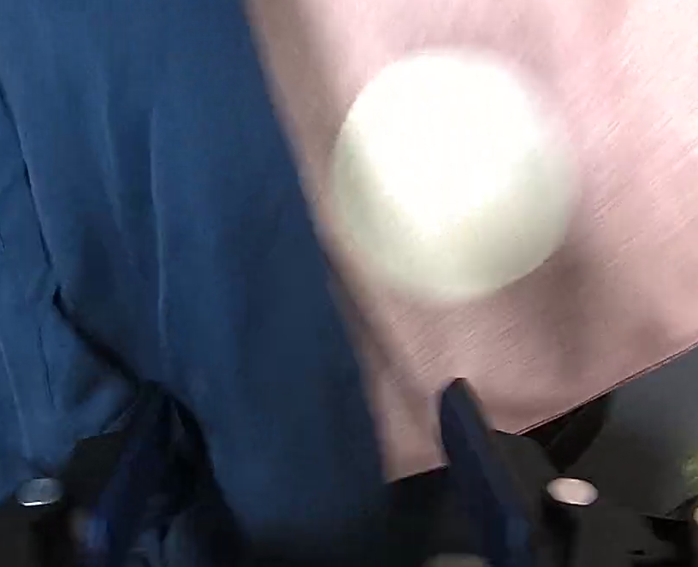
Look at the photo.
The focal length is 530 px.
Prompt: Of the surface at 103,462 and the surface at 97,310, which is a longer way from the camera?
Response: the surface at 97,310

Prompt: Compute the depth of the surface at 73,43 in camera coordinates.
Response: 0.107 m

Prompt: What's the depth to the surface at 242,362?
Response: 0.121 m

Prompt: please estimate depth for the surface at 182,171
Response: 0.111 m

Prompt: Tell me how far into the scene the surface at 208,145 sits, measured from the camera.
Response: 0.110 m

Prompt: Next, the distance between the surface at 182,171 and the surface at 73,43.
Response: 0.046 m

